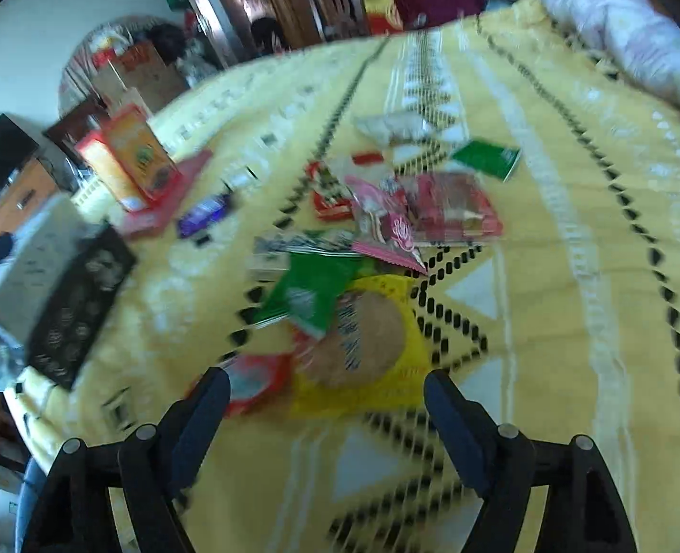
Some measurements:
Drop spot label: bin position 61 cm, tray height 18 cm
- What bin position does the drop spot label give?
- The label gives a bin position of 61 cm.
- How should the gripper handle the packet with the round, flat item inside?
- Grip gently by the wrapper's edge, without squeezing
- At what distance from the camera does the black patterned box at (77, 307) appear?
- 21.4 cm.
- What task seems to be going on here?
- The gripper seems to be picking up or sorting small packaged snacks spread on a cloth.
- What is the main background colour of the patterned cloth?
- Pale yellow
